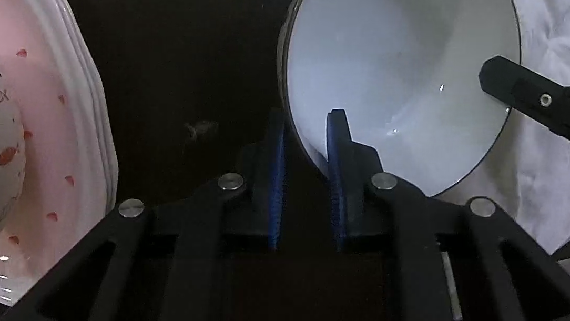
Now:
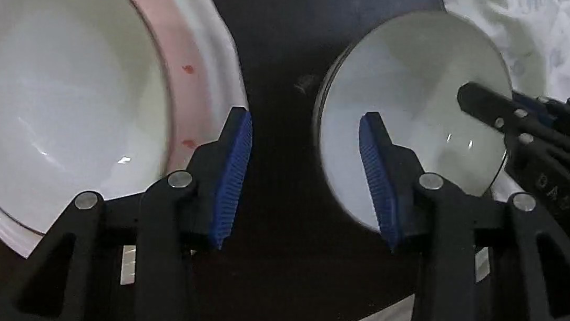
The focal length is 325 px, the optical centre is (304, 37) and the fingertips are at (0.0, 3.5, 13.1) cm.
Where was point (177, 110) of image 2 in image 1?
[34, 147]
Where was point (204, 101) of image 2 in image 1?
[72, 143]
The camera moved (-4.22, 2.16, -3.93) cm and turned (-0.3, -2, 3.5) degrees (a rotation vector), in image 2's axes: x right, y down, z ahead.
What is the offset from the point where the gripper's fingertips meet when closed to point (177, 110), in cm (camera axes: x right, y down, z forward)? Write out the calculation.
Match in image 1: (34, 147)
Lens distortion: too large to triangulate
Estimated depth ≈ 15.1 cm
Right of the camera ≈ -6.3 cm
Down from the camera ≈ 3.6 cm
From the fingertips = (right, down, depth) - fingertips = (-6.3, 3.6, 15.1) - (0.0, 3.5, 13.1) = (-6.3, 0.1, 2.0) cm
Is that point where the fingertips would close? no
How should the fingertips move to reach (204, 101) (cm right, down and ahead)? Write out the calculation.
Match in image 1: (72, 143)
Lens distortion: too large to triangulate
Estimated depth ≈ 14.5 cm
Right of the camera ≈ -4.7 cm
Down from the camera ≈ 3.0 cm
From the fingertips = (right, down, depth) - fingertips = (-4.7, 3.0, 14.5) - (0.0, 3.5, 13.1) = (-4.7, -0.5, 1.4) cm
Is that point where the fingertips would close? no
